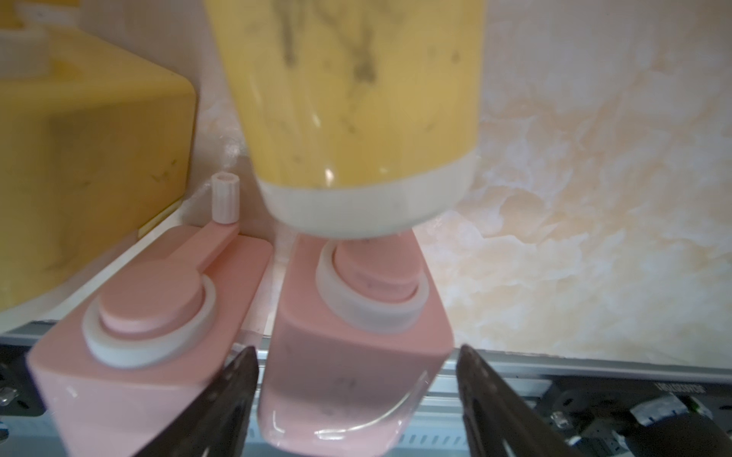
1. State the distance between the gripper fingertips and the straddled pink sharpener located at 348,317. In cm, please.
3.7 centimetres.
